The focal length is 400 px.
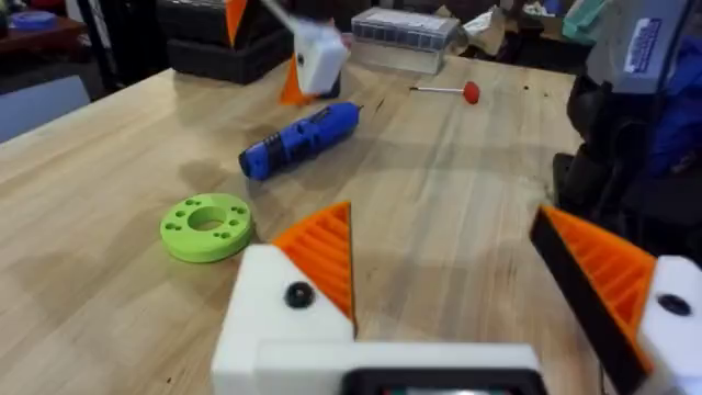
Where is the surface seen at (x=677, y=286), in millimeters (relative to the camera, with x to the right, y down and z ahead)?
(118, 31, 143)

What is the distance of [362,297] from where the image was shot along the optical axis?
0.357 metres

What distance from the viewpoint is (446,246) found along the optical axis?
1.364ft

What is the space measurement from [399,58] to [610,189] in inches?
20.35

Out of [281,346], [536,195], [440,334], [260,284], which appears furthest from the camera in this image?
[536,195]

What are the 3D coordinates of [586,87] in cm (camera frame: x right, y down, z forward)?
(24.5, -11.7, 41.0)

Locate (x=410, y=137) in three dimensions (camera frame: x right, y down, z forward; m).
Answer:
(0.095, -0.096, 0.601)

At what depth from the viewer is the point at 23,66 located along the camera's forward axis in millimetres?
1341

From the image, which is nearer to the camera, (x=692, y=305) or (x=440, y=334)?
(x=692, y=305)

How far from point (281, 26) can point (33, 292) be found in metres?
0.643

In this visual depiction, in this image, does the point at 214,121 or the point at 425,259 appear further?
the point at 214,121

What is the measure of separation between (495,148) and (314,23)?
13.58 inches

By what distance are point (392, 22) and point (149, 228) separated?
2.003ft

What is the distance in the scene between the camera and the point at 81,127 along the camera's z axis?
57.7cm

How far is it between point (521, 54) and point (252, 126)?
0.959 meters

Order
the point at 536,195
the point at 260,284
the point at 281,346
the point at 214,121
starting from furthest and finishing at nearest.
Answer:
1. the point at 214,121
2. the point at 536,195
3. the point at 260,284
4. the point at 281,346

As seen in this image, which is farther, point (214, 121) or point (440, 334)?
point (214, 121)

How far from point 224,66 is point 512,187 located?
1.723ft

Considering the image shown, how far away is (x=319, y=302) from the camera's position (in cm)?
12.9

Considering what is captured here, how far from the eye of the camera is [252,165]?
0.471 meters

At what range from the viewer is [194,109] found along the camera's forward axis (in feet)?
2.096

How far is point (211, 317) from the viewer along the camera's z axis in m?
0.333

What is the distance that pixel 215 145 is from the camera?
55.5cm
